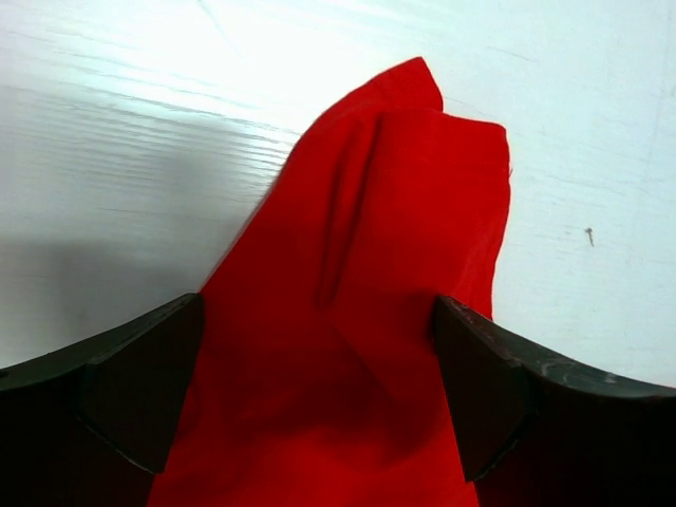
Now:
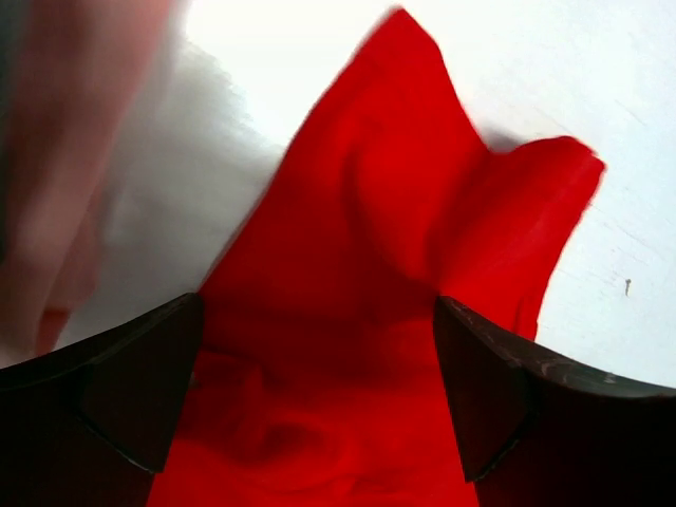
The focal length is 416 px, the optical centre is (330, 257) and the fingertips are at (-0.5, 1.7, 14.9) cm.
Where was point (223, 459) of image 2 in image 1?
out of view
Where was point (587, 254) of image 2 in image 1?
[525, 216]
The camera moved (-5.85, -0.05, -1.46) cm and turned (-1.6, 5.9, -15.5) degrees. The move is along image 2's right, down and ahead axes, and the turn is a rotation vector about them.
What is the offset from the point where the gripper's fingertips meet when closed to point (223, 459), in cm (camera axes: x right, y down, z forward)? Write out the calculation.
Match in image 1: out of view, so can't triangulate
Estimated depth: about 15.5 cm
Right of the camera = (x - centre x) * depth / focal length = (223 - 330) * 15.5 / 416 = -4.0 cm
Down from the camera = (y - centre y) * depth / focal length = (459 - 257) * 15.5 / 416 = 7.5 cm
Offset = (right, down, depth) - fingertips = (-4.0, 7.5, 15.5) - (-0.5, 1.7, 14.9) = (-3.5, 5.8, 0.6) cm
Is that point where the fingertips would close? no
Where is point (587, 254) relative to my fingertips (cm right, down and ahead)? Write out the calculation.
Match in image 1: (525, 216)
Lens distortion: small
Without the rotation = (525, 216) rotated by (1.6, -5.9, 15.5) degrees = (481, 252)
Parallax in x = 481 - 587 = -106 px
Pixels from centre = 481 - 330 = 151 px
Depth = (focal length * move right - pixels from centre * move ahead) / parallax = (416 * (-5.85) - 151 * (-1.46)) / (-106) = (-2433.6 - (-220.46)) / (-106) = -2213.14 / (-106) = 20.9 cm
Right of the camera: about 13.1 cm
Down from the camera: about -0.2 cm
Offset = (right, down, depth) - fingertips = (13.1, -0.2, 20.9) - (-0.5, 1.7, 14.9) = (13.6, -1.9, 6.0) cm
Is that point where the fingertips would close? no
